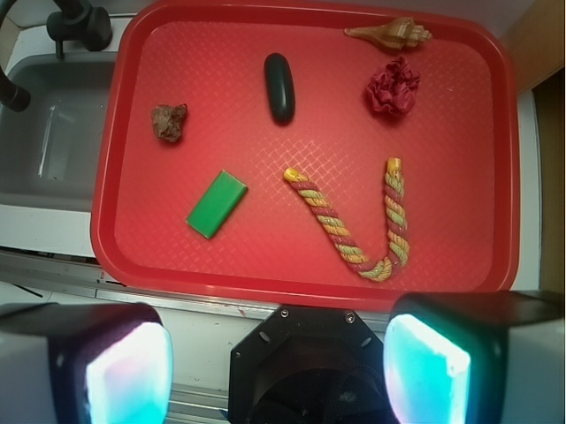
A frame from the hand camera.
What is the direct line distance between the red tray seen at (496, 177) and the green block seen at (216, 204)?
[A] 28 centimeters
[B] 42 centimeters
-> [A]
Where along the depth axis is the green block seen at (216, 204), counting from the camera?
[A] 85 centimeters
[B] 150 centimeters
[C] 49 centimeters
[D] 28 centimeters
-> [D]
What's the camera's distance to the red tray seen at (496, 177)?
[A] 53 centimeters
[B] 102 centimeters
[C] 28 centimeters
-> [C]
